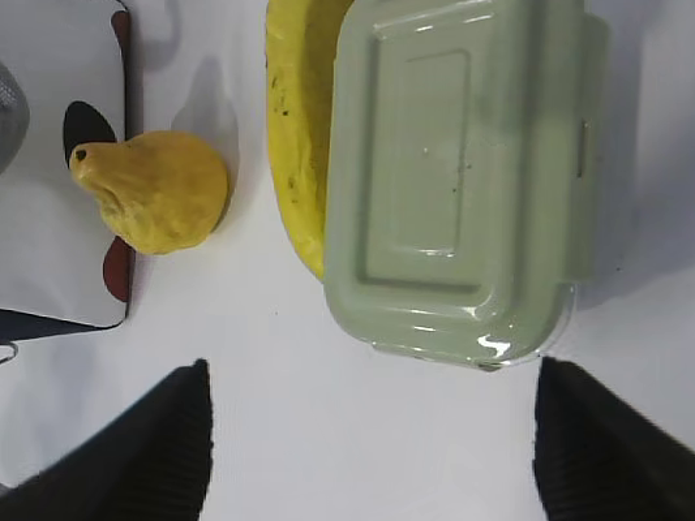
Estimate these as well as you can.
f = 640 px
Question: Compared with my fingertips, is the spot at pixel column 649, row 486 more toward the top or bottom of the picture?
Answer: bottom

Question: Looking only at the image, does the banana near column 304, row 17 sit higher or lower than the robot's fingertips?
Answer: higher

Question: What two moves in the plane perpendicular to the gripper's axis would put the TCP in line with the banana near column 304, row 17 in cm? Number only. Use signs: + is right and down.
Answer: -2.7, -5.6

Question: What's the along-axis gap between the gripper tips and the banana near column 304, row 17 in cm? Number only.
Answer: 23.0

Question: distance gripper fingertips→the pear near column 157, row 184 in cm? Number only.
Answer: 26.4

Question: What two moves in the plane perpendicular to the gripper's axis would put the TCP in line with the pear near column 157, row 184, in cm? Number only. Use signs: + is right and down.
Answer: -11.0, 2.8

